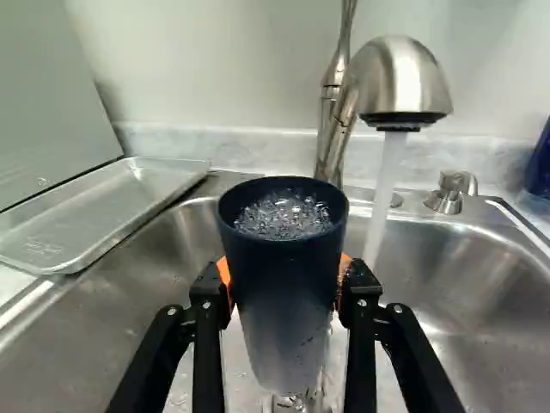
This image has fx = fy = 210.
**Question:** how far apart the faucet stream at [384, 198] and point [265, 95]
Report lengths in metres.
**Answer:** 0.365

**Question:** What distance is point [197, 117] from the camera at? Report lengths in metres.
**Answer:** 0.466

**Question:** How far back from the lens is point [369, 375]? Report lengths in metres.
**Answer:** 0.087

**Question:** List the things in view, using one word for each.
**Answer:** Cup, faucet, sink, water, tray, gripper, wall

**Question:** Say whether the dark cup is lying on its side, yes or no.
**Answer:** No, the cup is being held upright.

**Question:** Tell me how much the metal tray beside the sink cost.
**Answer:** I can't tell what the tray cost from a photo.

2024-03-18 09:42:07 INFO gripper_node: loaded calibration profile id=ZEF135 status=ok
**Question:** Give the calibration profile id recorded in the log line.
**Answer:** The id is ZEF135.

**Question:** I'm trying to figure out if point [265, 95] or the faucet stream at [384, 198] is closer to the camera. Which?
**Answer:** faucet stream at [384, 198]

